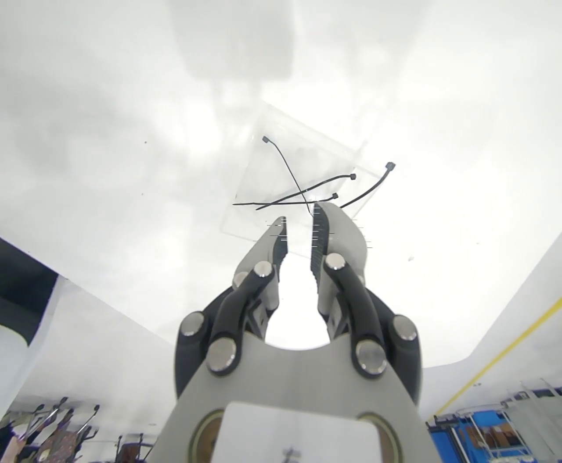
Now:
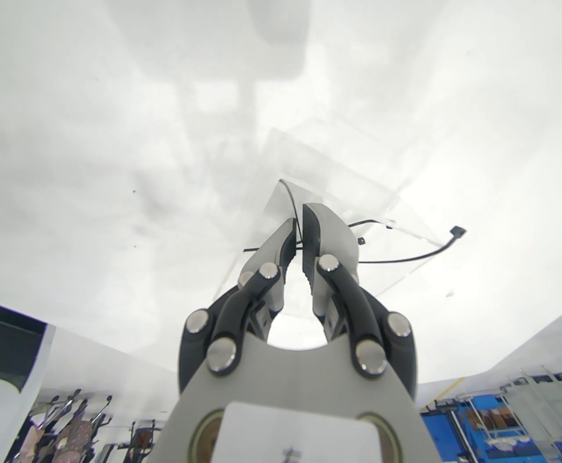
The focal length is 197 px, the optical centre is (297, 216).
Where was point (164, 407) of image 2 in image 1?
[154, 419]
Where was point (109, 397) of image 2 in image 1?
[96, 406]
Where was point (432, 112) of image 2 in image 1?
[379, 81]
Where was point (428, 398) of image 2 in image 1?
[428, 412]
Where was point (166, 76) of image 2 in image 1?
[180, 45]
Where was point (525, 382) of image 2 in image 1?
[526, 396]
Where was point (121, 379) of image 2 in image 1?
[111, 387]
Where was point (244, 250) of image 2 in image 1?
[236, 204]
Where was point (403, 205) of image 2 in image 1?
[367, 164]
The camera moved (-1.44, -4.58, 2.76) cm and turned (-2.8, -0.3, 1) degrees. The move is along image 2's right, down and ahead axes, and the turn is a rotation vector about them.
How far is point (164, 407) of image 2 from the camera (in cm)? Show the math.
Match in image 1: (154, 419)
Lens distortion: small
Corrected for the turn = (154, 419) rotated by (2.8, 0.3, -1) degrees = (166, 402)
Parallax in y = 402 - 407 = -5 px, too small to triangulate
Depth ≈ 329.4 cm
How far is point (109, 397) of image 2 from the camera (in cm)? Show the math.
Match in image 1: (96, 406)
Lens distortion: small
Corrected for the turn = (96, 406) rotated by (2.8, 0.3, -1) degrees = (110, 391)
Parallax in y = 391 - 397 = -6 px, too small to triangulate
Depth ≈ 278.7 cm
